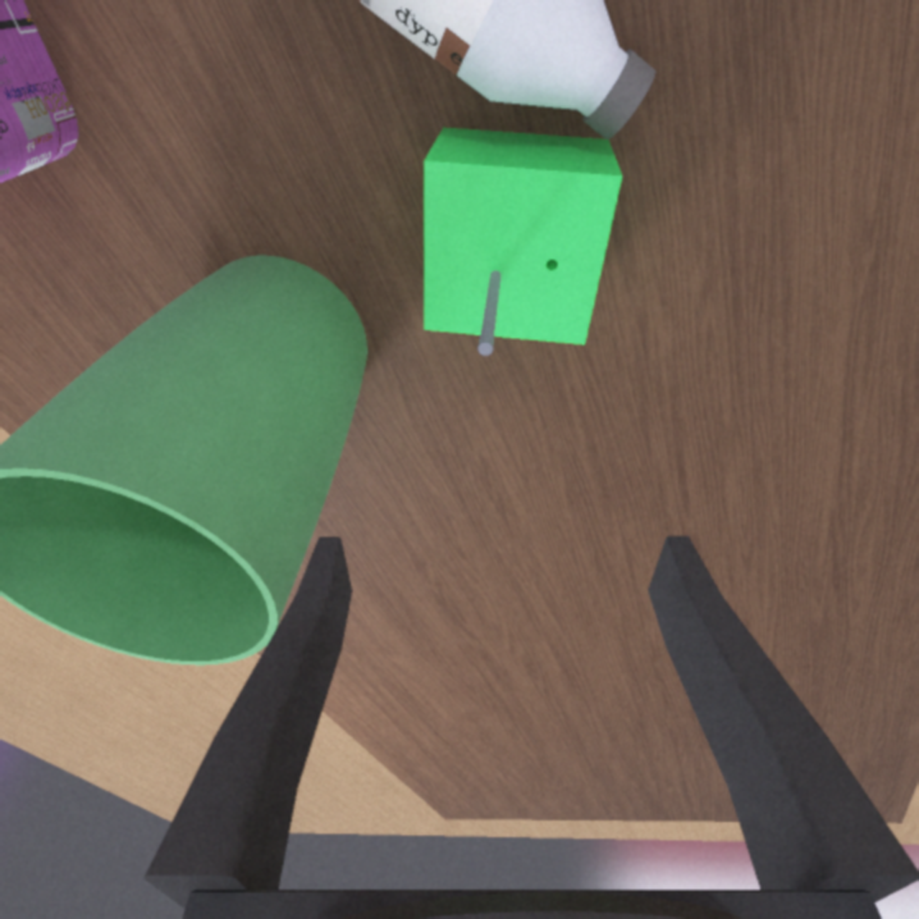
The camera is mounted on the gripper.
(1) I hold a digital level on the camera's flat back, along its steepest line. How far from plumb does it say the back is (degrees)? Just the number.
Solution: 47
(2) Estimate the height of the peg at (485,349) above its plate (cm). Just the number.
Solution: 6.7
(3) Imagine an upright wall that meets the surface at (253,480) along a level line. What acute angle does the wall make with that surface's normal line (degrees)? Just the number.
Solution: 89
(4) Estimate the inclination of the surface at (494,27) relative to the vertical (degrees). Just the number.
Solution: 79
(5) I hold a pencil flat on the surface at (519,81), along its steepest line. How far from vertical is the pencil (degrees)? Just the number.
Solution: 47
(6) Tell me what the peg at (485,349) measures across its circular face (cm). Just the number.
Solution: 0.6
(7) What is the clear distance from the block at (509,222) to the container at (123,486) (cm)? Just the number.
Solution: 5.5
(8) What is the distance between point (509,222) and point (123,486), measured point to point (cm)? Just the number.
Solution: 18.7
